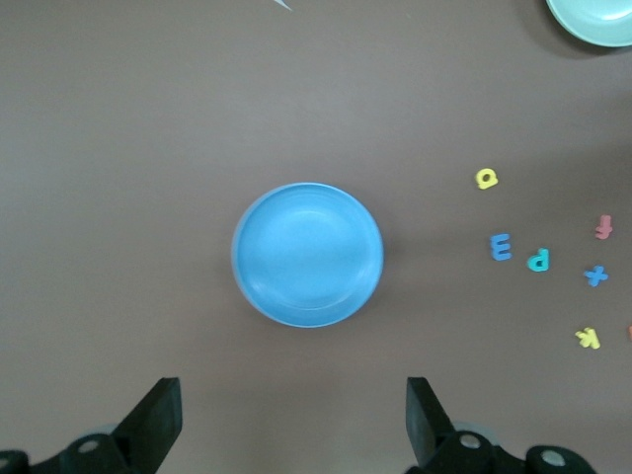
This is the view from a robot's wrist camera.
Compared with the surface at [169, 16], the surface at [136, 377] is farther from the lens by 9 cm.
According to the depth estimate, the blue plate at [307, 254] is 52 cm from the camera.
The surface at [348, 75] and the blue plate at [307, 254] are 24 cm apart.
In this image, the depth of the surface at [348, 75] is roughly 49 cm.
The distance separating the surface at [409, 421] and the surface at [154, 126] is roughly 48 cm.
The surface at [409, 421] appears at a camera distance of 14 cm.
